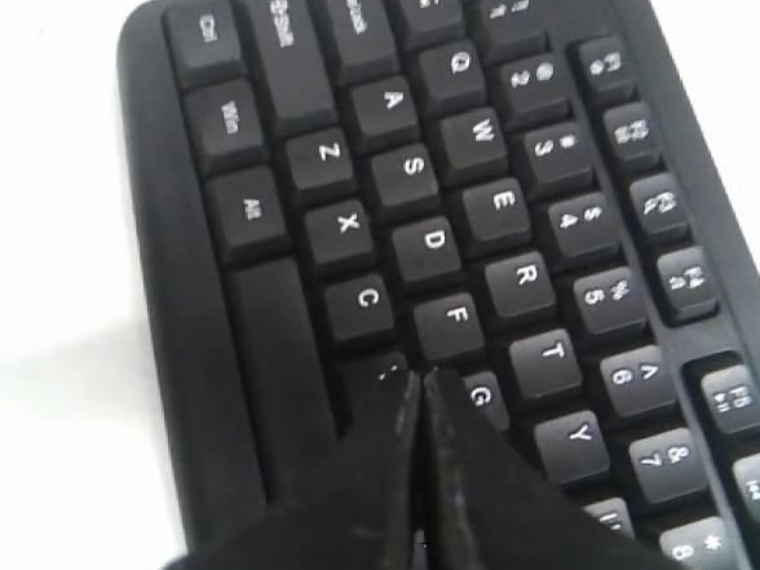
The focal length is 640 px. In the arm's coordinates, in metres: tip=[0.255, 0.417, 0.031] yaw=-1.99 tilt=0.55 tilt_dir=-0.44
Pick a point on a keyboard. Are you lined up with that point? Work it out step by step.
Keyboard: pixel (389, 180)
Going straight down, the gripper lands at: (415, 442)
Error right in the image ~ -0.008 m
Error up in the image ~ 0.061 m
Image right, in the arm's axes = (cos(yaw), sin(yaw)) = (cos(-1.99), sin(-1.99)) = (-0.407, -0.913)
Image up, in the arm's axes = (-sin(yaw), cos(yaw)) = (0.913, -0.407)
Move = error right * image right + error up * image up = -0.008 * (-0.407, -0.913) + 0.061 * (0.913, -0.407) = (0.059, -0.018) m
New position = tip + move = (0.255, 0.417) + (0.059, -0.018) = (0.314, 0.399) m
Length of the move = sqrt(0.059**2 + (-0.018)**2) = 0.062 m
Lined up (within 0.02 m)? 0.062 >= 0.02, so no
